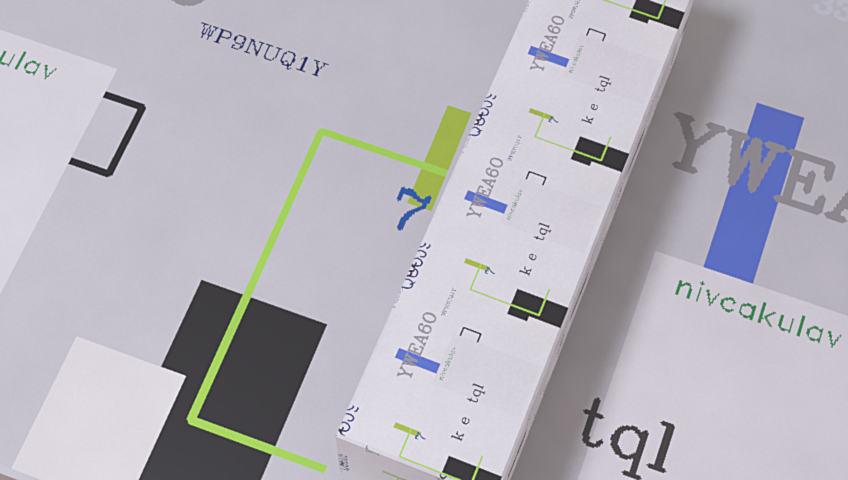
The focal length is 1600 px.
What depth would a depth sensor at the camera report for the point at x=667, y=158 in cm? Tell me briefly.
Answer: The z-distance from the camera to the point at x=667, y=158 is 49.8 cm.
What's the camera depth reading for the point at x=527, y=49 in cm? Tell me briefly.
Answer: Measured from the camera, the point at x=527, y=49 is 46.5 cm away.
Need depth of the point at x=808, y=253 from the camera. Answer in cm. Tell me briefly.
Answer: The depth of the point at x=808, y=253 is 48.5 cm.
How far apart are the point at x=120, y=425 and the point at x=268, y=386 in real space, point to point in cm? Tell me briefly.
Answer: The distance from the point at x=120, y=425 to the point at x=268, y=386 is 4.4 cm.
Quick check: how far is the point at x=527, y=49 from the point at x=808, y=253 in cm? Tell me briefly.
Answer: From the point at x=527, y=49 to the point at x=808, y=253 it is 10.7 cm.
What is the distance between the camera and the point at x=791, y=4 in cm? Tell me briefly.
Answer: In camera coordinates, the point at x=791, y=4 has a depth of 52.1 cm.
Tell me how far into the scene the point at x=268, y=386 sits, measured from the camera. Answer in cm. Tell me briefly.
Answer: From where the picture was taken, the point at x=268, y=386 is about 46.5 cm away.
